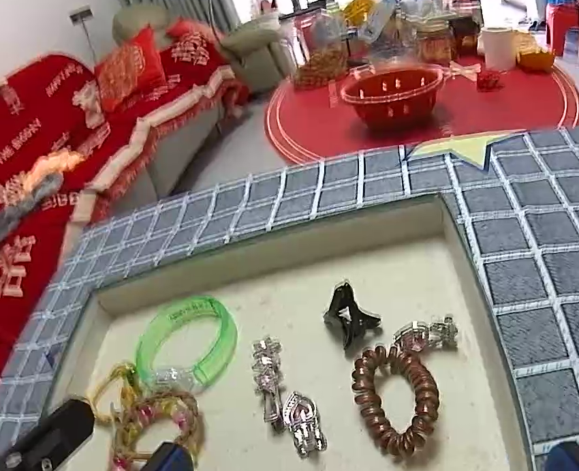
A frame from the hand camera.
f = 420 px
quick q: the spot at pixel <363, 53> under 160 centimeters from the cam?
Yes.
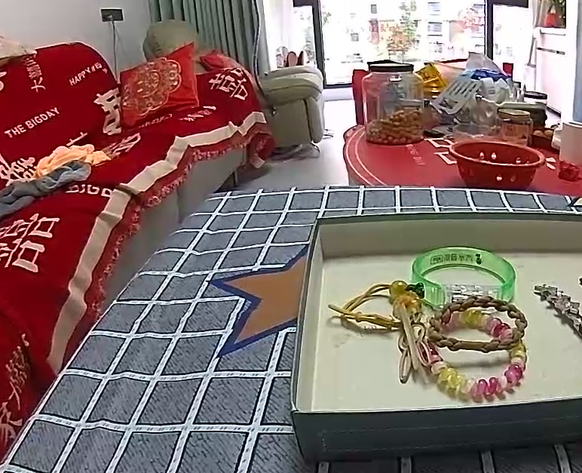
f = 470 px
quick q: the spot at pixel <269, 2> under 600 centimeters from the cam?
Yes.
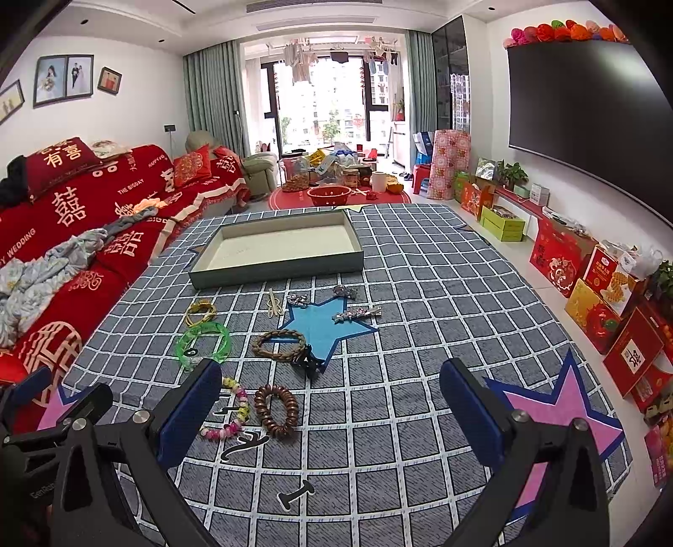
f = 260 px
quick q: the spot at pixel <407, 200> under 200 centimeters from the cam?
Yes.
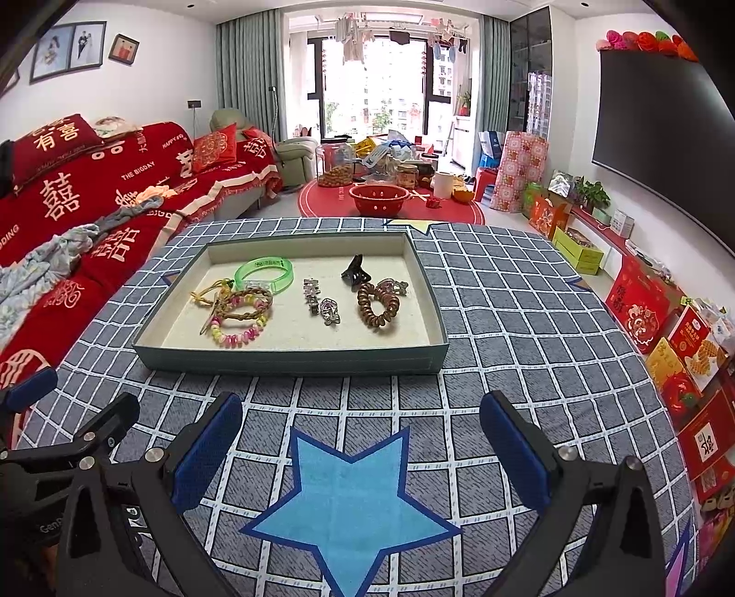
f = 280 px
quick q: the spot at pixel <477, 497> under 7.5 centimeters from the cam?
No.
